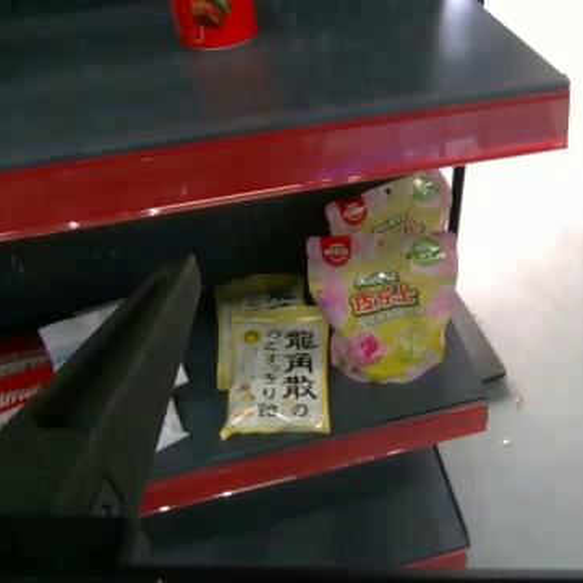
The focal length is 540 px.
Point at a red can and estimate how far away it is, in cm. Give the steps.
Location: (234, 29)
Edge pixels: (177, 25), (256, 25)
Span in the image = 256 - 177 = 79 px
Physical span ~ 6.2 cm
Depth = focal length * physical span / span in the image = 540 * 6.2 / 79 = 42.4 cm
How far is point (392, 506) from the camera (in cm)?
100.6
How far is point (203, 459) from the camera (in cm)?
63.7
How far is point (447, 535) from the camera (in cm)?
97.1
